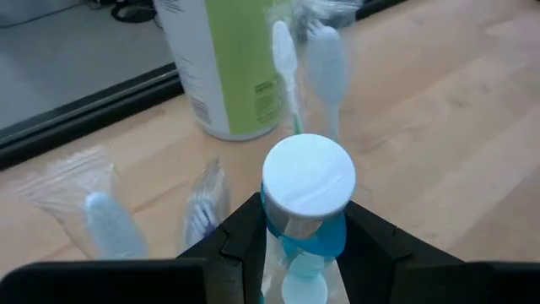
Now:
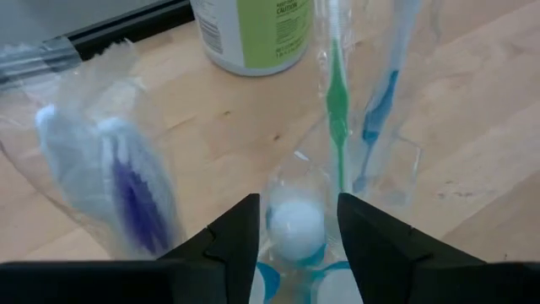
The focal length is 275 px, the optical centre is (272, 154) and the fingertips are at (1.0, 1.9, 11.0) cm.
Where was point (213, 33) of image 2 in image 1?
[202, 108]
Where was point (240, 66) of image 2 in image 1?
[226, 133]
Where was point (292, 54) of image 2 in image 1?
[271, 121]
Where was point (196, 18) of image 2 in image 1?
[187, 96]
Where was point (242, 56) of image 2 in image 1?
[228, 125]
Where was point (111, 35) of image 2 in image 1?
[114, 110]
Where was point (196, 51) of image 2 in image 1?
[187, 120]
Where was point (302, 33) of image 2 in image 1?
[277, 105]
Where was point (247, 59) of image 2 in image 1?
[232, 128]
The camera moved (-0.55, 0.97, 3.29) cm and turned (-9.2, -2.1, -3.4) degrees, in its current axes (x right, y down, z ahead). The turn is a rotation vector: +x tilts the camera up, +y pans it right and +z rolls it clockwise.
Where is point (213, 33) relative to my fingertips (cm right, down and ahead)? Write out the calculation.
Match in image 1: (202, 108)
Lens distortion: small
With the camera's turn undone = (202, 108) rotated by (9.2, 2.1, 3.4) degrees = (214, 58)
Disparity in y = 58 - 33 = 25 px
Pixels from centre = 58 - 154 = -96 px
Depth = (focal length * move down - pixels from centre * move ahead) / disparity = (275 * 0.97 - (-96) * 3.29) / 25 = (266.75 - (-315.84)) / 25 = 582.59 / 25 = 23.3 cm
Right of the camera ~ -5.1 cm
Down from the camera ~ -10.4 cm
Offset = (right, down, depth) - fingertips = (-5.1, -10.4, 23.3) - (1.0, 1.9, 11.0) = (-6.1, -12.3, 12.3) cm
If I closed now, would that point be between the fingertips? no
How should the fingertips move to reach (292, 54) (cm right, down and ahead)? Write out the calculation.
Match in image 1: (271, 121)
Lens distortion: small
With the camera's turn undone = (271, 121) rotated by (9.2, 2.1, 3.4) degrees = (285, 75)
Disparity in y = 75 - 54 = 21 px
Pixels from centre = 75 - 154 = -79 px
Depth = (focal length * move down - pixels from centre * move ahead) / disparity = (275 * 0.97 - (-79) * 3.29) / 21 = (266.75 - (-259.91)) / 21 = 526.66 / 21 = 25.1 cm
Right of the camera = (x - centre x) * depth / focal length = (292 - 272) * 25.1 / 275 = 1.8 cm
Down from the camera = (y - centre y) * depth / focal length = (54 - 154) * 25.1 / 275 = -9.1 cm
Offset = (right, down, depth) - fingertips = (1.8, -9.1, 25.1) - (1.0, 1.9, 11.0) = (0.8, -11.0, 14.1) cm
If I closed now, would that point be between the fingertips? no
